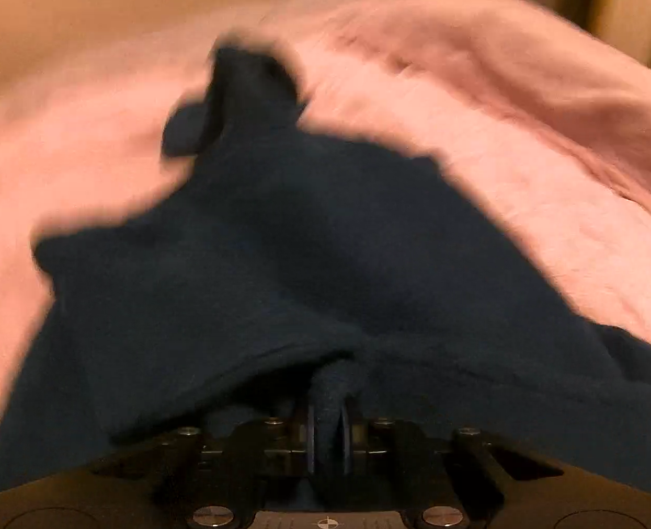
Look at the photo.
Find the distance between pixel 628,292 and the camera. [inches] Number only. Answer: 7.6
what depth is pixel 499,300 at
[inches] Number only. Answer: 6.0
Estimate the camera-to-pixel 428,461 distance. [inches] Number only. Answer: 2.8
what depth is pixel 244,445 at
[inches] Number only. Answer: 3.1
